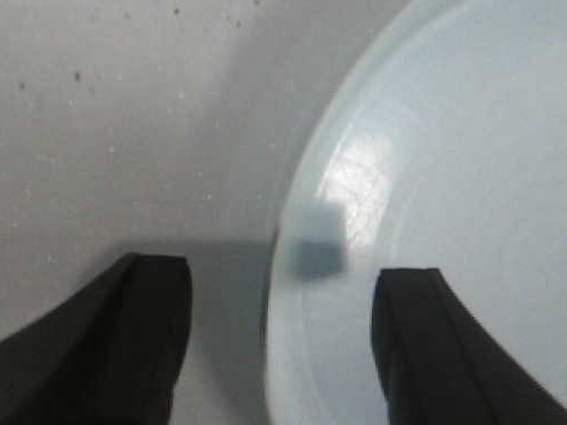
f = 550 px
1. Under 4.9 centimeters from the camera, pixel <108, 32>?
No.
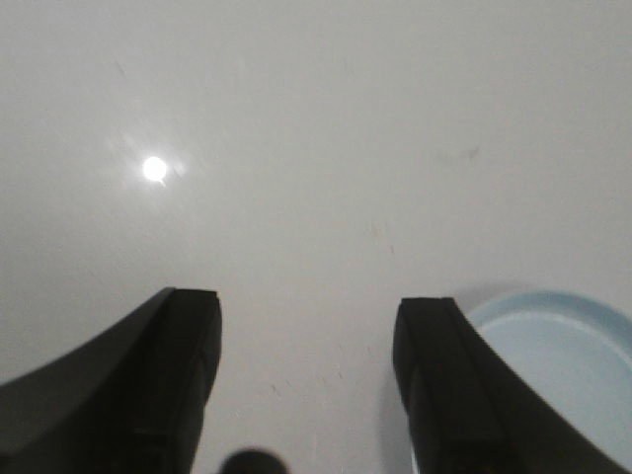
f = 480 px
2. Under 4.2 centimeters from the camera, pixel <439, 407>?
No.
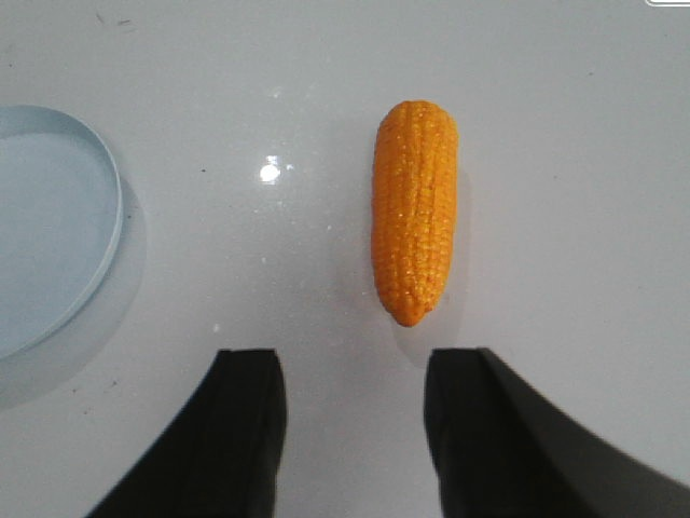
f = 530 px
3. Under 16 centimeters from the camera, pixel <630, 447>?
No.
